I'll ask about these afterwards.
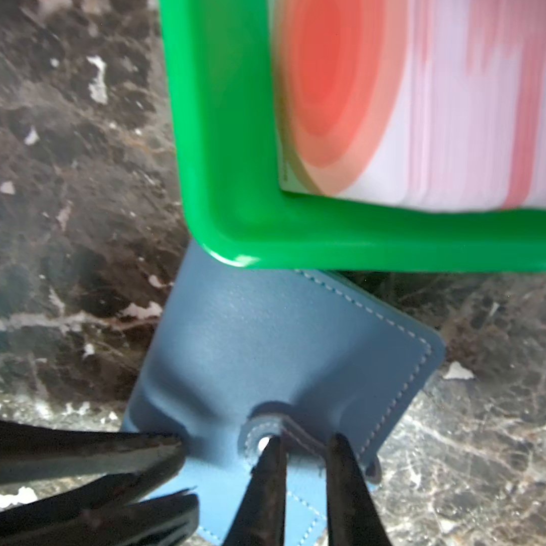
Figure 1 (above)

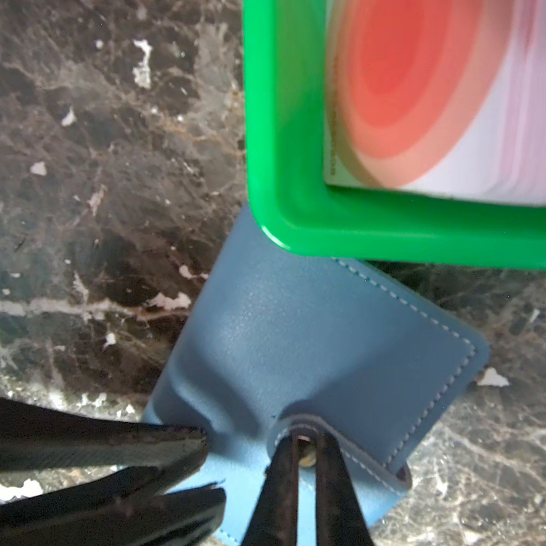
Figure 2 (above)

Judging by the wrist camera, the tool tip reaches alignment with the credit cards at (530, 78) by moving up.
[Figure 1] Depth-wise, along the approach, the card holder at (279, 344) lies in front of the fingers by 1.3 centimeters.
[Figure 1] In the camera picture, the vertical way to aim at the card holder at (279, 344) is up.
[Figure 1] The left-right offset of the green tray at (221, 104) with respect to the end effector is 1.7 centimeters left.
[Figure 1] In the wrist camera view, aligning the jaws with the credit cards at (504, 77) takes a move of 2.7 centimeters right and 8.8 centimeters up.
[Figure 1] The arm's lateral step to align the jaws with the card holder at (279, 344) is 0.7 centimeters left.
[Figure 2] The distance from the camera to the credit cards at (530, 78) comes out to 4.7 centimeters.
